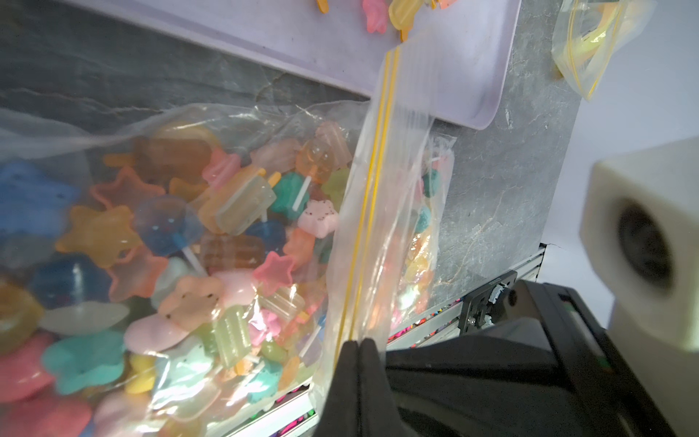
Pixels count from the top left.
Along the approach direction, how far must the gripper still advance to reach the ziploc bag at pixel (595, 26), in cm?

For the fingertips to be even with the ziploc bag at pixel (595, 26), the arm must advance 29.5 centimeters.

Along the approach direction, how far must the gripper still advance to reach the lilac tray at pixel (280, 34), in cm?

For the fingertips to be even with the lilac tray at pixel (280, 34), the arm must advance 7.8 centimeters.

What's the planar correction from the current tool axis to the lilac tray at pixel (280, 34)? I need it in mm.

The in-plane displacement from the gripper axis to the lilac tray at pixel (280, 34) amounts to 34 millimeters left and 107 millimeters up.

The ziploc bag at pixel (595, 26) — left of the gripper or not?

No.

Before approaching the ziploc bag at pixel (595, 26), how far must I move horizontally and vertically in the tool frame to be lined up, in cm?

The sideways and vertical offset from the gripper's axis to the ziploc bag at pixel (595, 26) is 29.3 centimeters right and 14.5 centimeters up.

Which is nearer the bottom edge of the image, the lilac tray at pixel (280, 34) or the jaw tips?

The jaw tips are closer to the bottom edge than the lilac tray at pixel (280, 34).

